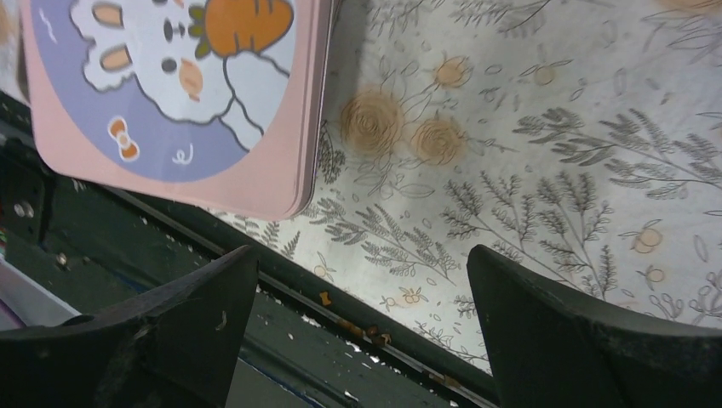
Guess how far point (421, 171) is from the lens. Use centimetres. Its depth is about 21.9 cm.
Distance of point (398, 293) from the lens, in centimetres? I'd estimate 23.6 cm.
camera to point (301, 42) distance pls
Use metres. Depth: 0.166 m.
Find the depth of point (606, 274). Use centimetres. 19.5 cm from the camera.
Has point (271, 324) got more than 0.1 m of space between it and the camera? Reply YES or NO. YES.
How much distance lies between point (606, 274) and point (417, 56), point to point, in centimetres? Looks like 15.8 cm.
